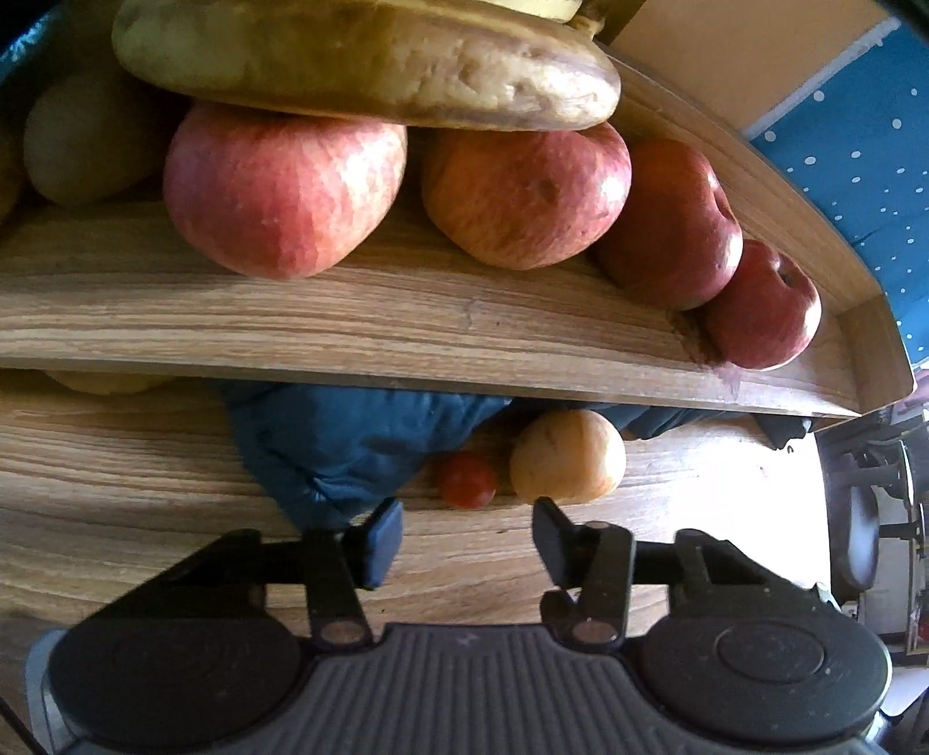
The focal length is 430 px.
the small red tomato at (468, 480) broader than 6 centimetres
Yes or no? No.
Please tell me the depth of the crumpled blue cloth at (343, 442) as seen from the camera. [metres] It's 0.141 metres away.
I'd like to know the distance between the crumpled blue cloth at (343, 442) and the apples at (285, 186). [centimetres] 8.8 centimetres or so.
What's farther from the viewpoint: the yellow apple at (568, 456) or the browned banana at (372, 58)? The yellow apple is further away.
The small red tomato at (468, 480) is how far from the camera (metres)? I'd say 0.176 metres.
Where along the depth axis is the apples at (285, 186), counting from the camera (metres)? It's about 0.074 metres away.
